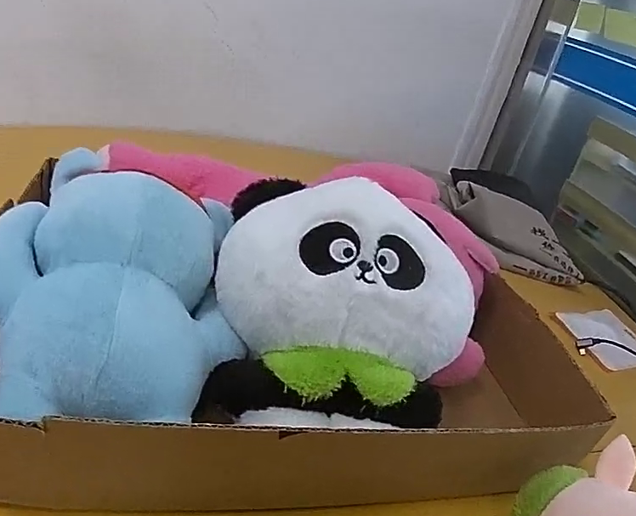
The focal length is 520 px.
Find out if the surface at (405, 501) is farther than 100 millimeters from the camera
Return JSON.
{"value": true}
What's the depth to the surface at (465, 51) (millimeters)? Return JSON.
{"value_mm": 1009}
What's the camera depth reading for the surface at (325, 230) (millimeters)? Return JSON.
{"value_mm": 297}
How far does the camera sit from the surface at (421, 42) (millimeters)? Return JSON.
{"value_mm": 977}
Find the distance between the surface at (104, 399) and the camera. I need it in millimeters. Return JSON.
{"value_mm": 235}
